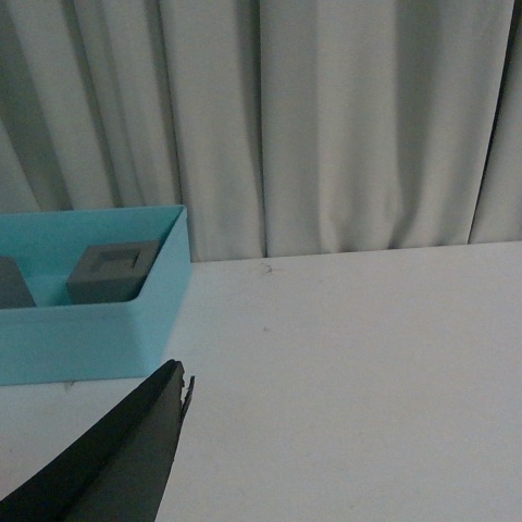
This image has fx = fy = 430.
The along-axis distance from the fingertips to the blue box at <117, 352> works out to 258 mm.
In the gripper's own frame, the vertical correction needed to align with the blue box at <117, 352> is 226 mm down.
